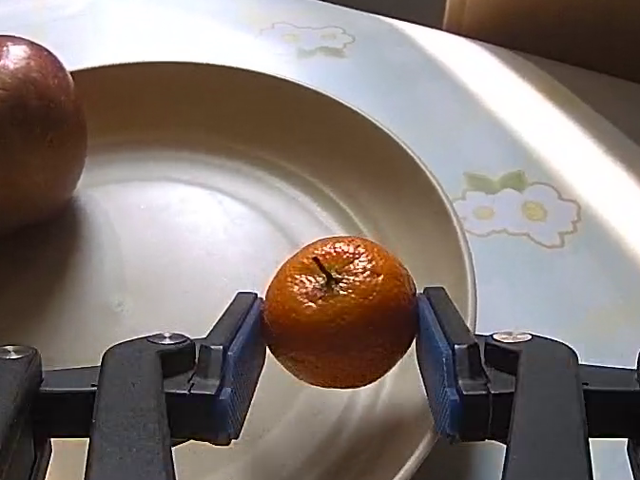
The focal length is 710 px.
Between the plate and the tangerine seen at (338,314), the one that lies farther from the camera is the plate.
A gripper closing on the tangerine seen at (338,314) needs an opening of about 1.1 inches.
